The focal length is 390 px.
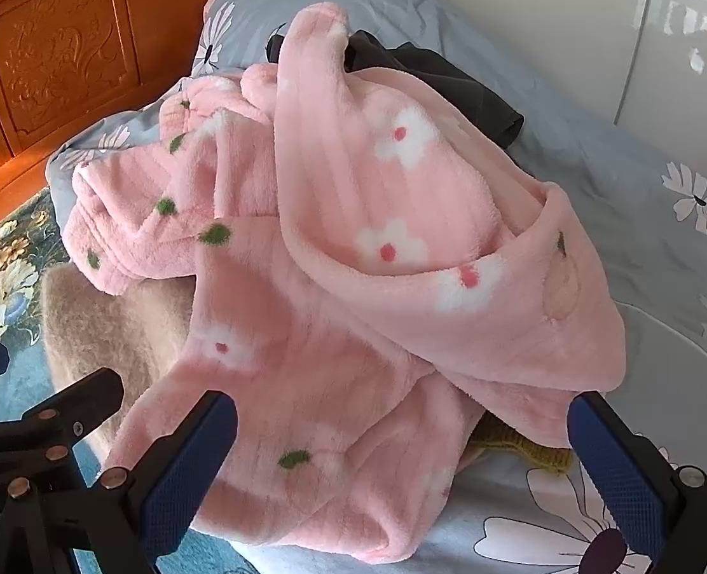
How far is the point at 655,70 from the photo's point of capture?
0.688 metres

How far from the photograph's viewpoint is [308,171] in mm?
185

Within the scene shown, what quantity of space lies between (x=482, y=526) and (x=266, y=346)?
195mm

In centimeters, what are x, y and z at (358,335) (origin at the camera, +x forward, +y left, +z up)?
(20.3, -0.2, -2.5)

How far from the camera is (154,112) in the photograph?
0.655 m

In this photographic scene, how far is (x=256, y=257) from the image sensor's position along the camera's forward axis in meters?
0.199

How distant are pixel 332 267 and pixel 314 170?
53 mm

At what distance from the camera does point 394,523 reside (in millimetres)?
203

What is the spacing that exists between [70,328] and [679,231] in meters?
0.769

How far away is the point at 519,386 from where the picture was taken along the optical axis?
8.17 inches

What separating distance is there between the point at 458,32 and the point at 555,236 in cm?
56.5

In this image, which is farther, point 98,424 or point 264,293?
point 264,293

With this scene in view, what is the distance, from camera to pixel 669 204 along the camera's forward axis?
489 mm

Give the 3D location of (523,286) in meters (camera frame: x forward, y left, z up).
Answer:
(0.162, -0.075, 0.000)

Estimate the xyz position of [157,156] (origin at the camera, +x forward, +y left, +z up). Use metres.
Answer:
(0.245, 0.143, 0.092)

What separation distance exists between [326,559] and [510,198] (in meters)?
0.263

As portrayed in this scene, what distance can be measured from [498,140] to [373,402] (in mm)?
430

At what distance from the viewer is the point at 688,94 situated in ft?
2.134

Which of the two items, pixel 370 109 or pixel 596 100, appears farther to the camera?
pixel 596 100

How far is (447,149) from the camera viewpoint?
17.2 cm

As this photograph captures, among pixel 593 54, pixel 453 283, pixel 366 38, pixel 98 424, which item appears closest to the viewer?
pixel 98 424

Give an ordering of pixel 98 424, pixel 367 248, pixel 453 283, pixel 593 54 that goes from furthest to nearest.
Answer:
pixel 593 54 > pixel 367 248 > pixel 453 283 > pixel 98 424

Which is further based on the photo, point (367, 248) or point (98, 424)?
point (367, 248)
